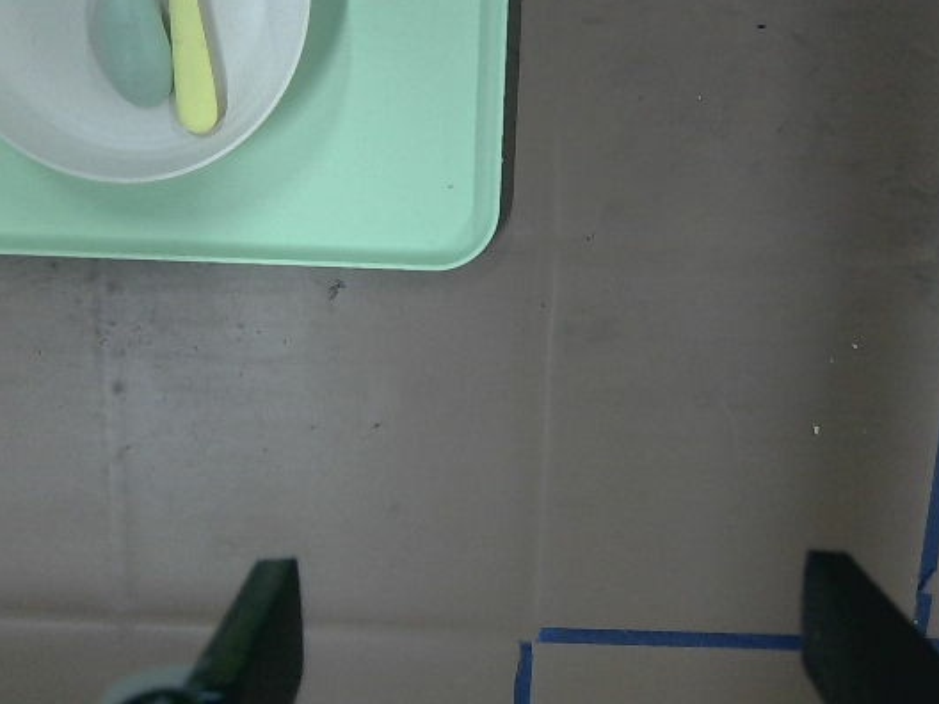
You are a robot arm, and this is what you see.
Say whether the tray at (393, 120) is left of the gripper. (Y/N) Y
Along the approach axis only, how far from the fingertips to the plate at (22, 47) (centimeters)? 29.0 centimeters along the approach axis.
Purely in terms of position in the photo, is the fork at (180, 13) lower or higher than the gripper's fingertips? The fork at (180, 13) is higher in the photo.
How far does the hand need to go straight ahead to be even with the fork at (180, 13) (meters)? 0.281 meters in the pointing direction.
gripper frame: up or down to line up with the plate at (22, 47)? Shift up.
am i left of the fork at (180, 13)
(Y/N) N
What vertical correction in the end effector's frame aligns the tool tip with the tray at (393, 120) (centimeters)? It's 11.4 centimeters up.
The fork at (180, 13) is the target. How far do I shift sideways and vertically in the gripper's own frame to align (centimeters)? It's 17.1 centimeters to the left and 16.7 centimeters up in the gripper's frame.
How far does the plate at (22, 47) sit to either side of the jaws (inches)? 10.2 inches to the left or so.
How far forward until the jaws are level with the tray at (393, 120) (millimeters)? Approximately 296 millimeters.
